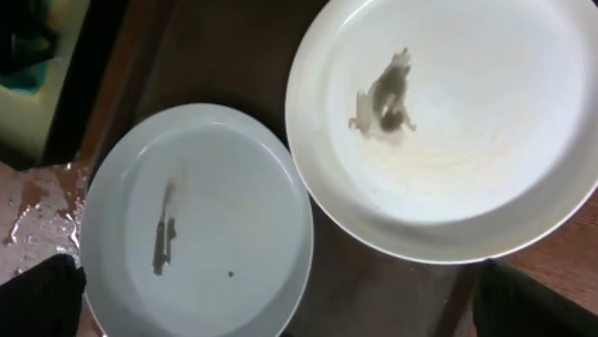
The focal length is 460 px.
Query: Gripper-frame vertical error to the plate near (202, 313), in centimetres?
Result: Down: 20.7 cm
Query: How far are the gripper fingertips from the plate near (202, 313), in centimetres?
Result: About 27.6 cm
